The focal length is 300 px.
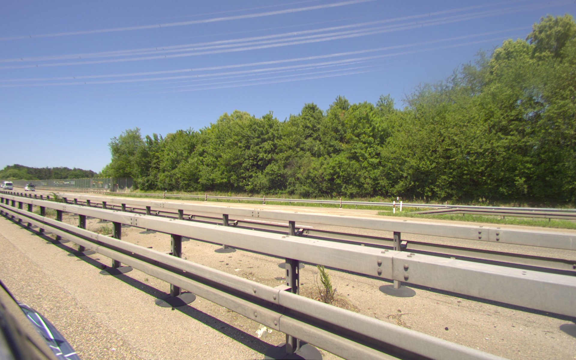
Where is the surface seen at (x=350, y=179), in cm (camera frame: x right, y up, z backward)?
(818, -9, -3636)

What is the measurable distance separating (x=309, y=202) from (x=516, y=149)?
20602mm

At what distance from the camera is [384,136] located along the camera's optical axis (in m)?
36.5

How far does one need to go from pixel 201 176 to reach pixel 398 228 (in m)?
41.6

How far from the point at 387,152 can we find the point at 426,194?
5.87 m

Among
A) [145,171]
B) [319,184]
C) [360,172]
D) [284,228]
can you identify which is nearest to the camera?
[284,228]

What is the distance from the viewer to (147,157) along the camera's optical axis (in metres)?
58.2

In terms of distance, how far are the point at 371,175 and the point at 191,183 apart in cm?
3116

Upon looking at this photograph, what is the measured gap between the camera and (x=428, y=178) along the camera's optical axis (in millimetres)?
30842

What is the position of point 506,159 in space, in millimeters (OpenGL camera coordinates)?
(20404, 1757, -27356)

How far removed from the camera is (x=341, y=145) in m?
38.7

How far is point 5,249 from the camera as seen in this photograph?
6910mm

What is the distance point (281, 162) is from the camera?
41.3m

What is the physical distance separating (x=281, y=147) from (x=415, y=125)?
17.7m

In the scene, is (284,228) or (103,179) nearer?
(284,228)

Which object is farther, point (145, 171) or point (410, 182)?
point (145, 171)

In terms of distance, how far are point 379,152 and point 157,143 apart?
44197 mm

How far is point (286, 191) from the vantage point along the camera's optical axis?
40914mm

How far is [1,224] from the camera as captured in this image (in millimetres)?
11525

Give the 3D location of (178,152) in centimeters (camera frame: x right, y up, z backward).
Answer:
(-1943, 471, -5522)

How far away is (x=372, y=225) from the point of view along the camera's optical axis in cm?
1419

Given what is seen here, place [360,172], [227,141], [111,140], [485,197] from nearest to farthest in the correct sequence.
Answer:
[485,197]
[360,172]
[227,141]
[111,140]

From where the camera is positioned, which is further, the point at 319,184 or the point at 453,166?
the point at 319,184
